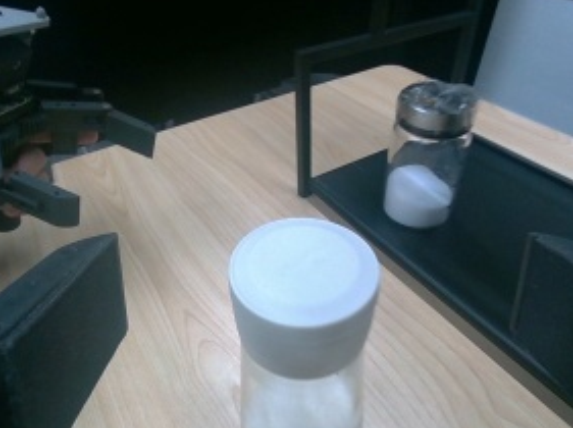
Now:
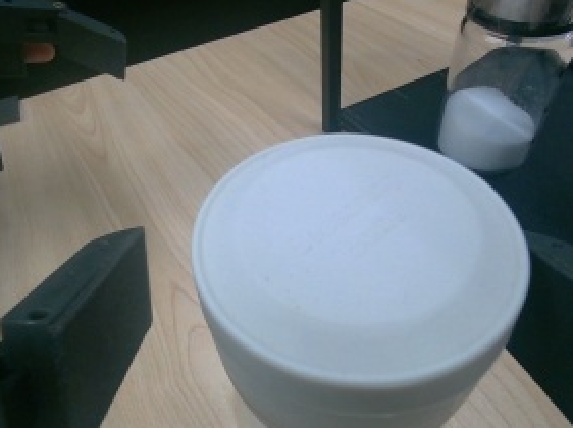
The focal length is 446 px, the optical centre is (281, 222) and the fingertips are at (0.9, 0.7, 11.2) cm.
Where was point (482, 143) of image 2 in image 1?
[413, 208]
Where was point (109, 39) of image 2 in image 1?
[143, 131]
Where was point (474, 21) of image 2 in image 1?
[400, 126]
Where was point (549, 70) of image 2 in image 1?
[458, 156]
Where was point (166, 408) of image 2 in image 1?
[184, 397]
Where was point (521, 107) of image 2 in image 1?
[442, 180]
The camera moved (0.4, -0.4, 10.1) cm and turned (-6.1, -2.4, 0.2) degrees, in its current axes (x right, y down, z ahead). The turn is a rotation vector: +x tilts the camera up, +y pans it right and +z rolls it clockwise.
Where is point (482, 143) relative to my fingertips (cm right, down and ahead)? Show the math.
Same point in image 1: (413, 208)
Lens distortion: small
Without the rotation = (413, 208) rotated by (6.1, 2.4, -0.2) degrees = (435, 159)
Parallax in x = 435 - 482 = -47 px
Pixels from centre = 435 - 281 = 154 px
Depth = (focal length * move right - pixels from centre * move ahead) / parallax = (446 * 0.4 - 154 * 10.1) / (-47) = (178.4 - 1555.4) / (-47) = -1377 / (-47) = 29.3 cm
Right of the camera = (x - centre x) * depth / focal length = (482 - 281) * 29.3 / 446 = 13.2 cm
Down from the camera = (y - centre y) * depth / focal length = (143 - 222) * 29.3 / 446 = -5.2 cm
From the fingertips = (right, down, depth) - fingertips = (13.2, -5.2, 29.3) - (0.9, 0.7, 11.2) = (12.3, -5.9, 18.1) cm
Would closing now pinch that exact spot? no
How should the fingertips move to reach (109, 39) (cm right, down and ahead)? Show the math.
Same point in image 1: (143, 131)
Lens distortion: small
Without the rotation = (143, 131) rotated by (6.1, 2.4, -0.2) degrees = (159, 82)
Parallax in x = 159 - 109 = 50 px
Pixels from centre = 159 - 281 = -122 px
Depth = (focal length * move right - pixels from centre * move ahead) / parallax = (446 * 0.4 - (-122) * 10.1) / 50 = (178.4 - (-1232.2)) / 50 = 1410.6 / 50 = 28.2 cm
Right of the camera ~ -11.0 cm
Down from the camera ~ -11.7 cm
From the fingertips = (right, down, depth) - fingertips = (-11.0, -11.7, 28.2) - (0.9, 0.7, 11.2) = (-11.9, -12.4, 17.0) cm
Would closing now pinch that exact spot? no
